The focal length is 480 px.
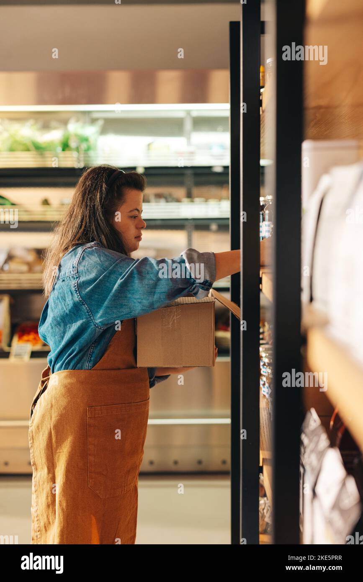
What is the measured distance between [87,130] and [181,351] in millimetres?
2457

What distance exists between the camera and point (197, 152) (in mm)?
3424

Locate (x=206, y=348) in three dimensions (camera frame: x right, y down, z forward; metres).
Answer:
(0.08, 0.18, 1.53)

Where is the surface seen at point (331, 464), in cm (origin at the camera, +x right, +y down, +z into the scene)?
(31, 36, 100)

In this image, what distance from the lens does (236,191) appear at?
2068mm

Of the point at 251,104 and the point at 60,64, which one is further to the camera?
the point at 60,64

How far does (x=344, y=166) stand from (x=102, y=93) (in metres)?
2.52

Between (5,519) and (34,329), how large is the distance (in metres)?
1.30

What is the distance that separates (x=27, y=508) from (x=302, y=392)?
282 centimetres

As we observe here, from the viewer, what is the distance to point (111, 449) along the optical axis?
1.62 meters

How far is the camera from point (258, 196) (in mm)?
1352

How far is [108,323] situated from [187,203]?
205 cm

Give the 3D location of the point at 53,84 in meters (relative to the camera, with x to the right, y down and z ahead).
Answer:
(-0.86, -1.39, 3.22)

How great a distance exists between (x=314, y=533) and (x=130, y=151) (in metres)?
3.00

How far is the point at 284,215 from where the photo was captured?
0.67 meters

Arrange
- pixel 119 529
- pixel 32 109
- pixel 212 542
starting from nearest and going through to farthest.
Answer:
pixel 119 529
pixel 212 542
pixel 32 109

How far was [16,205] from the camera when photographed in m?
3.52

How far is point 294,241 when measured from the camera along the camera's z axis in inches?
26.8

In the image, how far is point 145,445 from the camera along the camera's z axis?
336 centimetres

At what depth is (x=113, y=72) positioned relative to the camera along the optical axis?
125 inches

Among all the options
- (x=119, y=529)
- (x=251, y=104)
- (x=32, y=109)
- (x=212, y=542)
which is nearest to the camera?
(x=251, y=104)

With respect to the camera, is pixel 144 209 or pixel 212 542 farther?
pixel 144 209

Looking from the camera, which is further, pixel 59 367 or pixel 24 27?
pixel 24 27
